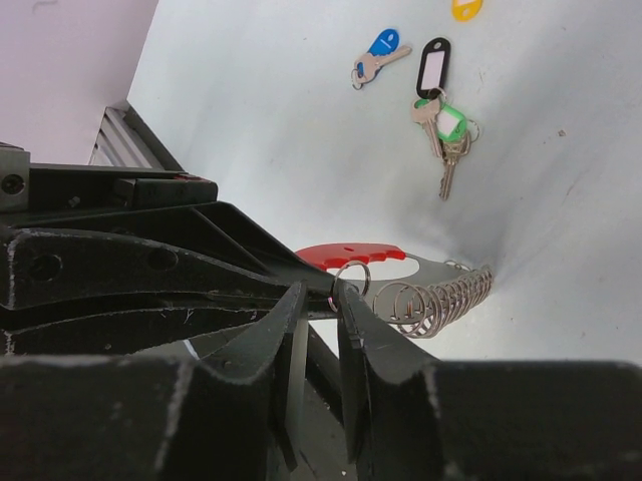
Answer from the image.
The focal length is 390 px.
Operator: If the image were cropped to keep only x >= width / 2, would the green tag seen at (451, 120) be cut out?
Robot: no
Operator: Is the statement 'the green tag seen at (451, 120) is to the left of the gripper, as the camera sees it' true or false?
Robot: false
Operator: Discarding the one that sits lower in the picture, which of the green tag seen at (451, 120) or the yellow-tagged key seen at (464, 15) is kept?
Robot: the yellow-tagged key
